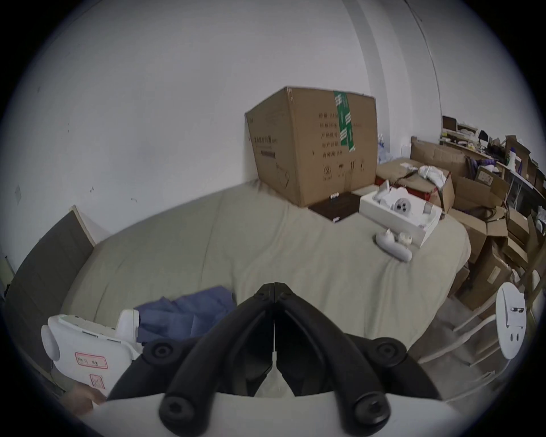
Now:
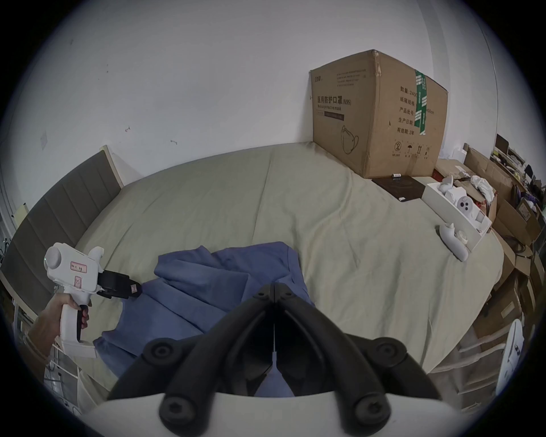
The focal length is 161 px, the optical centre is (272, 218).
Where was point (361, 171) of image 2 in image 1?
[298, 202]
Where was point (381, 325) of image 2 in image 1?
hidden
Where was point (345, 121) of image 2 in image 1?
[276, 158]
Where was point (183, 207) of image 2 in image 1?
[147, 264]
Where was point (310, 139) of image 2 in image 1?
[256, 177]
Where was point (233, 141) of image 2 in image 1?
[186, 193]
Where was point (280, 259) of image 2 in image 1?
[219, 300]
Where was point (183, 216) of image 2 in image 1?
[147, 272]
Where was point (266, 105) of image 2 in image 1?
[210, 154]
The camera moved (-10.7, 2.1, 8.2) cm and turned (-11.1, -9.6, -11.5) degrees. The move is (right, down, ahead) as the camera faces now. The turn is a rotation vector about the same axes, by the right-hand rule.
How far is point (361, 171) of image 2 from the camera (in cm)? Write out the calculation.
Same point in image 1: (298, 202)
Lens distortion: too large to triangulate
Depth by eye ≈ 56.2 cm
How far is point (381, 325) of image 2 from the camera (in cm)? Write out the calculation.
Same point in image 1: hidden, so can't triangulate
Depth by eye ≈ 18.2 cm
